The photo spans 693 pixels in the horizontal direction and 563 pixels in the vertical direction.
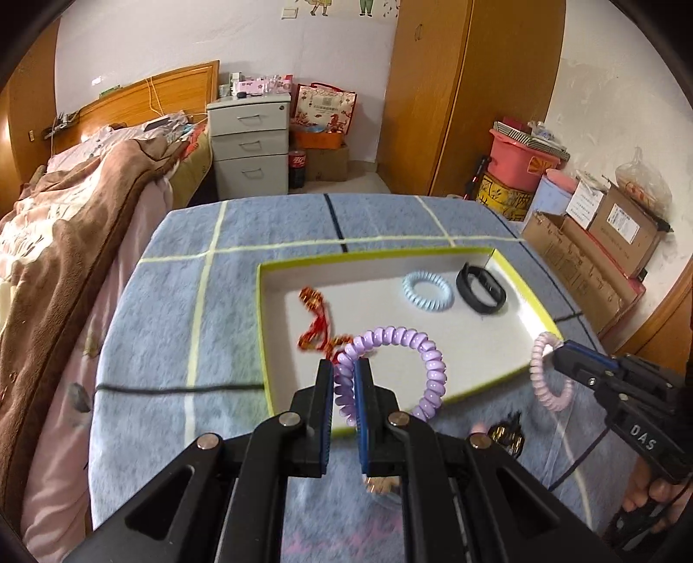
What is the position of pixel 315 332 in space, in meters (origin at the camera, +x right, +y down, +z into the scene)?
(-0.021, 0.028, 0.215)

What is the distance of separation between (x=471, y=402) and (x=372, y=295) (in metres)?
0.135

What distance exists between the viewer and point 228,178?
3.838ft

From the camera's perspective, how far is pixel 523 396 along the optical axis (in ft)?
0.638

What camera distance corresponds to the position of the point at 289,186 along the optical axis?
1.428m

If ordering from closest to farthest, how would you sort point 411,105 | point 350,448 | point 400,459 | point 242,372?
point 400,459 → point 350,448 → point 242,372 → point 411,105

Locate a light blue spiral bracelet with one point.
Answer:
[428, 290]

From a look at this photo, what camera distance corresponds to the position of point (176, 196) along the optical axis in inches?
30.35

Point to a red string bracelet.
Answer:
(318, 322)

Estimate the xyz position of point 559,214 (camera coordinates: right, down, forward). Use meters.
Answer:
(0.821, -0.319, 0.720)

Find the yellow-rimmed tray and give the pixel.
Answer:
(526, 284)

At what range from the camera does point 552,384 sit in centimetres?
20.3

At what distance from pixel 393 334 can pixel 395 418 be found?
58 millimetres

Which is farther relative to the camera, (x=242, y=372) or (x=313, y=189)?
(x=313, y=189)

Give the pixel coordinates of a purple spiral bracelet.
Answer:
(427, 351)

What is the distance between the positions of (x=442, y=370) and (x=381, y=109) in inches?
72.26

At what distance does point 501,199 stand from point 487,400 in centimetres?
103.4

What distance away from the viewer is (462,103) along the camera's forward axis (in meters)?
0.758

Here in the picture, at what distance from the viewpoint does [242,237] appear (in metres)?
0.302

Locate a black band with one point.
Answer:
(481, 288)

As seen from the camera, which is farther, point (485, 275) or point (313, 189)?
point (313, 189)

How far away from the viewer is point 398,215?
365 mm
